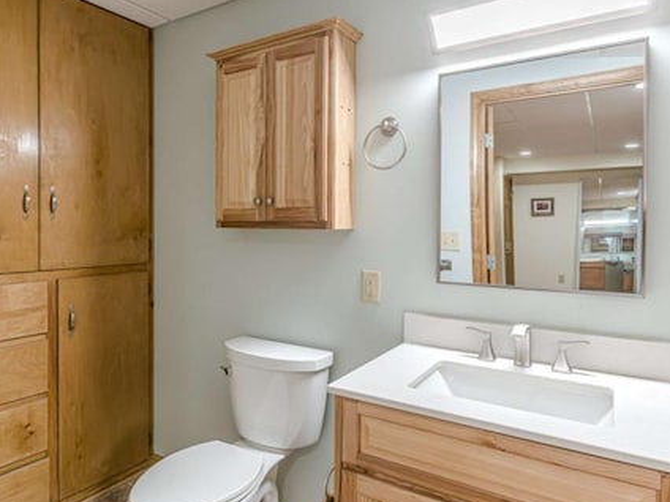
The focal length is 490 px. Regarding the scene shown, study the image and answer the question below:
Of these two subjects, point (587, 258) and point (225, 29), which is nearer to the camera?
point (587, 258)

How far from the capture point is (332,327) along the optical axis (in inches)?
79.0

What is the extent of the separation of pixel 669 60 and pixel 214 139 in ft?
5.80

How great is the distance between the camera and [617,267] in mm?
1517

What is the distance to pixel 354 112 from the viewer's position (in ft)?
6.24

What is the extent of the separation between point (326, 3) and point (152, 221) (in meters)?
1.43

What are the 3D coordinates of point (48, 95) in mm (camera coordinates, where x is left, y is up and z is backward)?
(1277, 692, -2044)

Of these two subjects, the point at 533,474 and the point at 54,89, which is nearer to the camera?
the point at 533,474

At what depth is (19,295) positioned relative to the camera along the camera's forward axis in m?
1.98

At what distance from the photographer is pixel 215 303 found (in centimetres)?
235

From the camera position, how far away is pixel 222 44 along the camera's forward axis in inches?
89.0

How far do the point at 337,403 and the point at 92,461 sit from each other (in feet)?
5.20

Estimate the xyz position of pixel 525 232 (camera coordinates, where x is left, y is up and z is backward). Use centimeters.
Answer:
(-62, 6, -165)

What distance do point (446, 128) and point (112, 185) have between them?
1.63 meters

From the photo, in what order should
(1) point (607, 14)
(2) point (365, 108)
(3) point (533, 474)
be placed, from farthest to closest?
(2) point (365, 108), (1) point (607, 14), (3) point (533, 474)

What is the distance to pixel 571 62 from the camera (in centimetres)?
154

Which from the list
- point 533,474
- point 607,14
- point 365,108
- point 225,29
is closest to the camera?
point 533,474

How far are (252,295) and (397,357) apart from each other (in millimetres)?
833

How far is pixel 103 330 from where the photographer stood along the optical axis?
234cm

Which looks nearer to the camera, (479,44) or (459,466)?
(459,466)

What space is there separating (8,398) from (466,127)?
211 centimetres

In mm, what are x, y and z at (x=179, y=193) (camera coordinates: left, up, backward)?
(811, 301, -2453)

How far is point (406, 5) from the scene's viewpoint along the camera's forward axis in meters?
1.79
